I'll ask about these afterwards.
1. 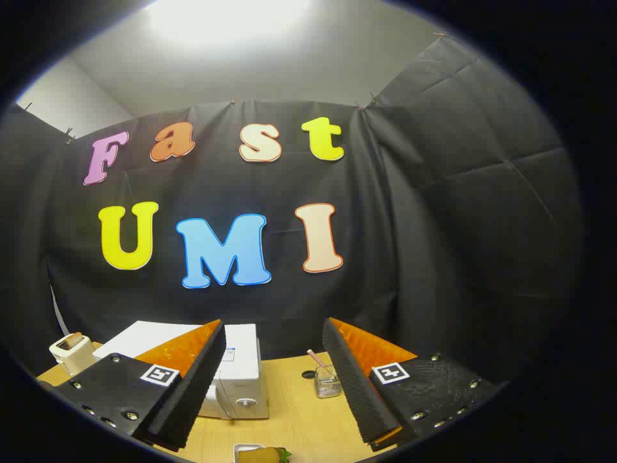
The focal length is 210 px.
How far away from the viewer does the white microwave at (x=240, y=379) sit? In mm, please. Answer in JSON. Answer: {"value_mm": 277}
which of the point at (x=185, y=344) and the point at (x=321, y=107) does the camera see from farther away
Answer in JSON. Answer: {"value": "point at (x=321, y=107)"}
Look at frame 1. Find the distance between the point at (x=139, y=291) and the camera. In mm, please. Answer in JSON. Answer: {"value_mm": 598}
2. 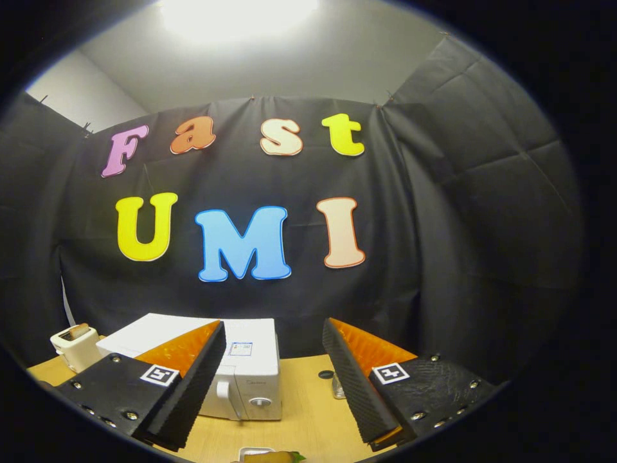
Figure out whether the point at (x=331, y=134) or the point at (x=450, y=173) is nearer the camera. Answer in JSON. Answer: {"value": "point at (x=450, y=173)"}
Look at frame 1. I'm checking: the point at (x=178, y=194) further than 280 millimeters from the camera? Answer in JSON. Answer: {"value": true}
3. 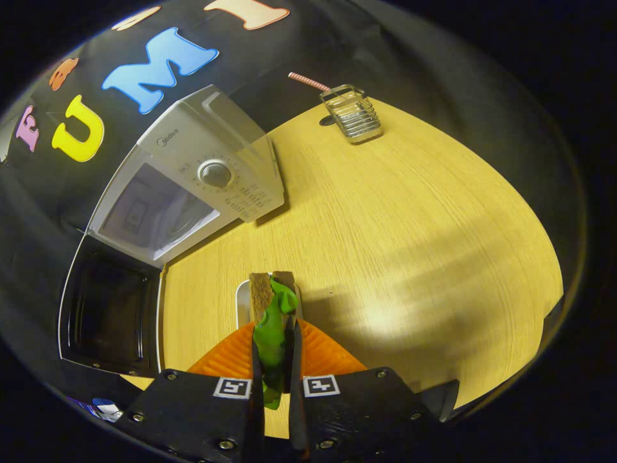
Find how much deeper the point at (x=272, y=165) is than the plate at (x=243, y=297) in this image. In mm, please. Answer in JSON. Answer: {"value_mm": 149}
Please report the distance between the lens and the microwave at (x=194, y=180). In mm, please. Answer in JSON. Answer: {"value_mm": 244}
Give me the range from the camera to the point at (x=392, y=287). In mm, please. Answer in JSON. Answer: {"value_mm": 202}
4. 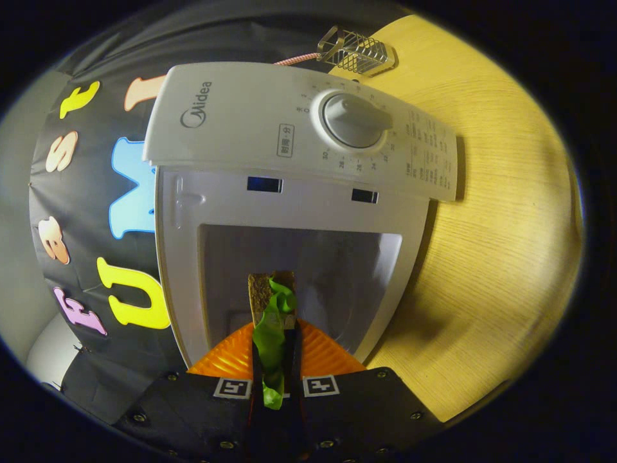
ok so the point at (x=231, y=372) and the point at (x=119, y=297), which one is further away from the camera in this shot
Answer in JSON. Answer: {"value": "point at (x=119, y=297)"}
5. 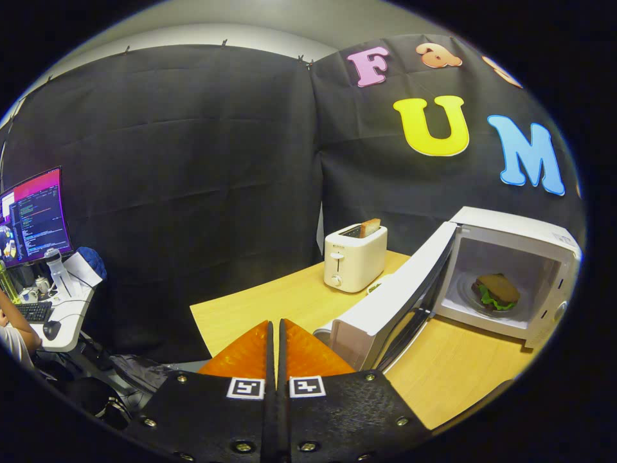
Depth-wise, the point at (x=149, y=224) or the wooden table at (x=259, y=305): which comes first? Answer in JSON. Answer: {"value": "wooden table at (x=259, y=305)"}
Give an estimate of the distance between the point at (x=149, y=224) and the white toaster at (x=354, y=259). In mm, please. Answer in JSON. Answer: {"value_mm": 761}
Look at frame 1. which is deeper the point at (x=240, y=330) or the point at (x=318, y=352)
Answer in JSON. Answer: {"value": "point at (x=318, y=352)"}
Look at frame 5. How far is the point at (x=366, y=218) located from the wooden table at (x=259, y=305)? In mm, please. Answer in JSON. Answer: {"value_mm": 724}
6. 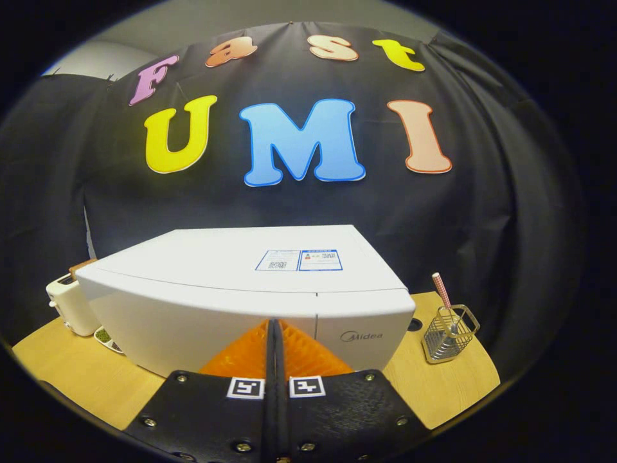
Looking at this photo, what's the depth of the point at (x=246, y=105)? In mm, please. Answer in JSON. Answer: {"value_mm": 528}
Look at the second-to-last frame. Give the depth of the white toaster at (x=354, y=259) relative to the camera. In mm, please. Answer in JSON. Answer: {"value_mm": 535}
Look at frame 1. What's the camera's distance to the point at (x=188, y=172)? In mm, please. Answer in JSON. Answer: {"value_mm": 716}
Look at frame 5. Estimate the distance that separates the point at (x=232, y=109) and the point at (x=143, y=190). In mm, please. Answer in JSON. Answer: {"value_mm": 550}
